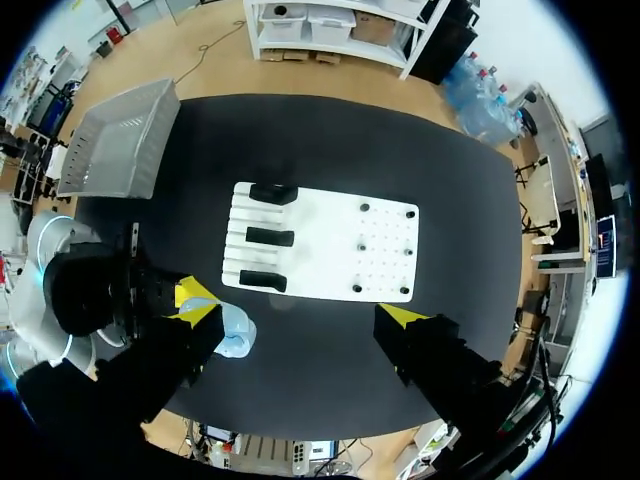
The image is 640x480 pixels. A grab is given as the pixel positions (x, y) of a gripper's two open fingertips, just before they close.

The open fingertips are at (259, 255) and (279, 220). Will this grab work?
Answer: Yes

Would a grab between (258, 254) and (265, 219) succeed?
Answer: Yes

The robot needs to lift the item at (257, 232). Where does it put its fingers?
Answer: [[269, 252], [273, 223]]

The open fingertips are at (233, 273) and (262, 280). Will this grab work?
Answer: No

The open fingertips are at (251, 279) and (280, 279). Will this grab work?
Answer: No

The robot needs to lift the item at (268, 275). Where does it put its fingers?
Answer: [[263, 293], [266, 263]]

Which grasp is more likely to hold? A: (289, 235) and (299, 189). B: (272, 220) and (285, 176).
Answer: B

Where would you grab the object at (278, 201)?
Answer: [[271, 212], [277, 182]]

